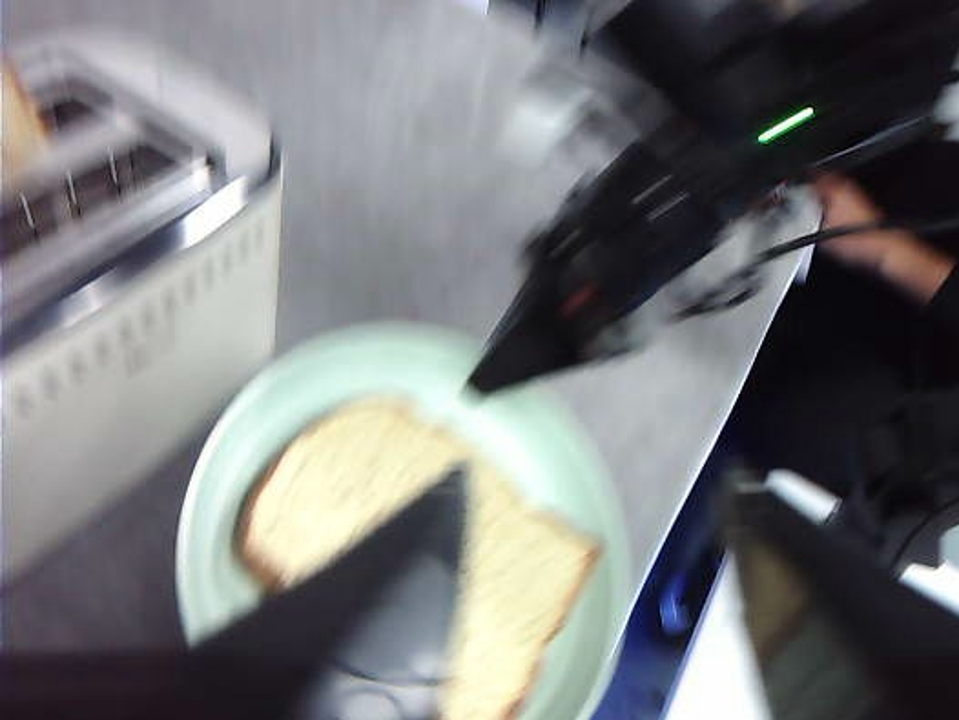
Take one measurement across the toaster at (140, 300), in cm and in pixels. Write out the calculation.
Real size ~ 25.5 cm
Edge pixels: (140, 42), (140, 480)
Size in the image = 480 - 42 = 438 px
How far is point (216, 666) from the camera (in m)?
0.06
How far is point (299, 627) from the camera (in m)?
0.08
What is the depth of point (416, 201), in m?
0.75
